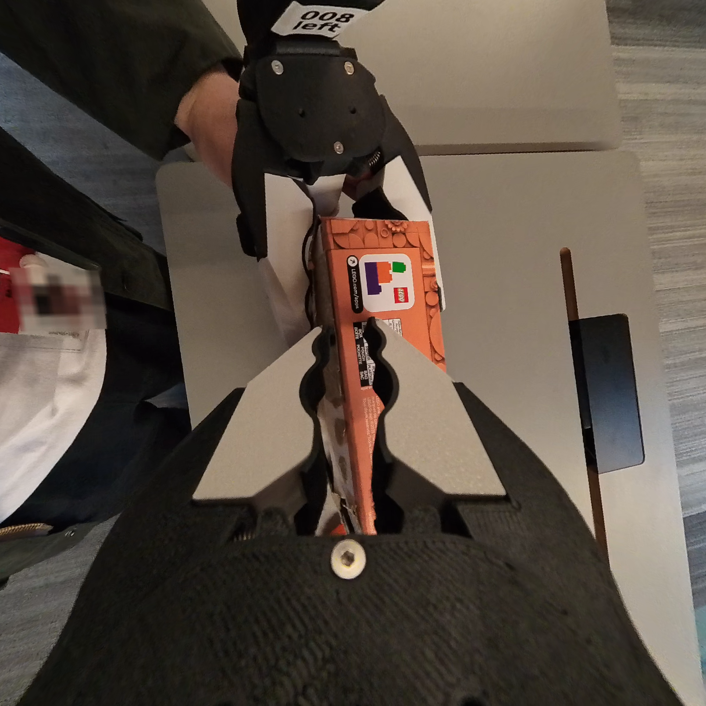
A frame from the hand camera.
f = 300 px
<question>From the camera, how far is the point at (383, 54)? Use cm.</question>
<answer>about 47.2 cm</answer>
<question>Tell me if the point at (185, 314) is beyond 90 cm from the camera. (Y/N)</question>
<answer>N</answer>
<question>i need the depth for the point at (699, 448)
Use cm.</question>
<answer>about 147.2 cm</answer>
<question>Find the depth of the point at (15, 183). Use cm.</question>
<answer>about 21.5 cm</answer>
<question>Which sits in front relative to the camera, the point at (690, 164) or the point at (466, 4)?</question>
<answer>the point at (466, 4)</answer>
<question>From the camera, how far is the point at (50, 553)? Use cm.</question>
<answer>about 32.0 cm</answer>
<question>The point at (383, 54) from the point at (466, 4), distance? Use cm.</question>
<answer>about 18.1 cm</answer>
